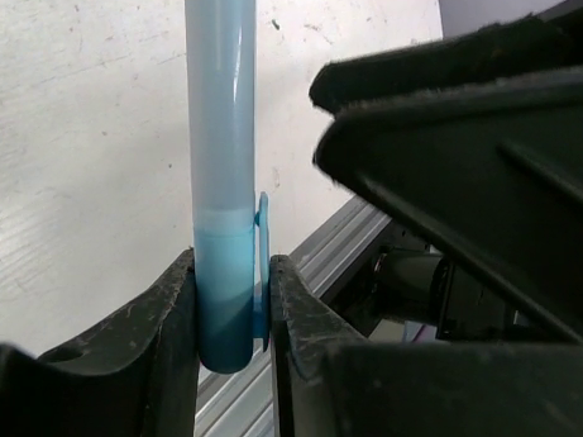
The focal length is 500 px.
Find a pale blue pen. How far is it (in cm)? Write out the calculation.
Position in the image: (221, 66)
Opposite edges: (190, 137), (253, 136)
Size in the image = sqrt((253 - 190)**2 + (137 - 136)**2) = 63 px
Actual size ~ 1.3 cm
Distance from the camera = focal length * actual size / size in the image = 500 * 1.3 / 63 = 10.3 cm
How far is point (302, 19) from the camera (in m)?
0.353
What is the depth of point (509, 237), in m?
0.098
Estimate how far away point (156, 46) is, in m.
0.263
